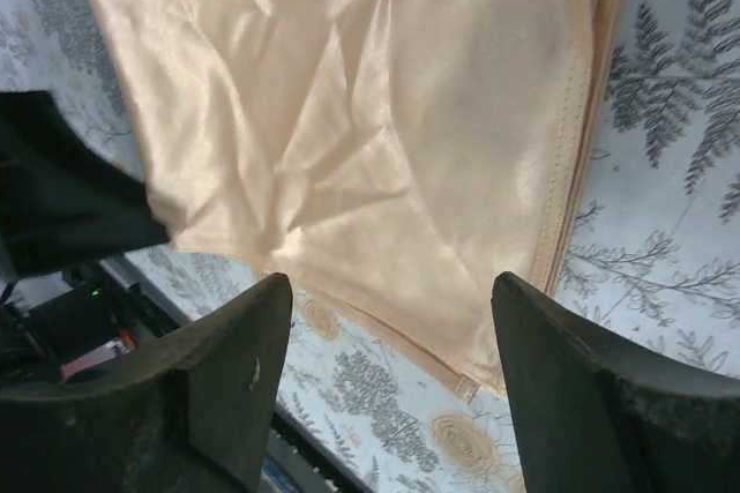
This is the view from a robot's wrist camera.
> what sideways move puts the gripper in line with the cloth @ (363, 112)?
12 millimeters left
> gripper pushed 130 millimeters where it points... still short of the cloth?
no
